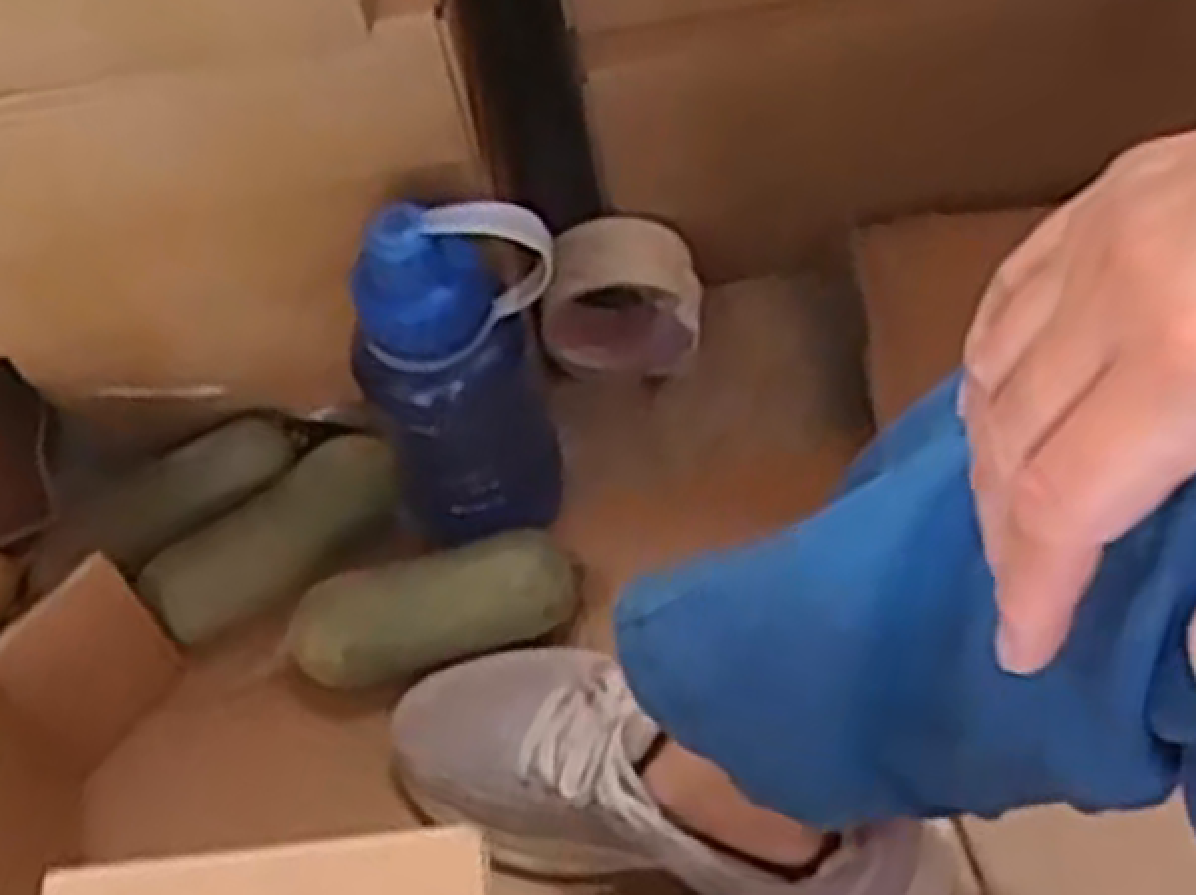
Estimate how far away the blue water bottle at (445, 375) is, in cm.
71.8
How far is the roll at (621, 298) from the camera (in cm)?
84.8
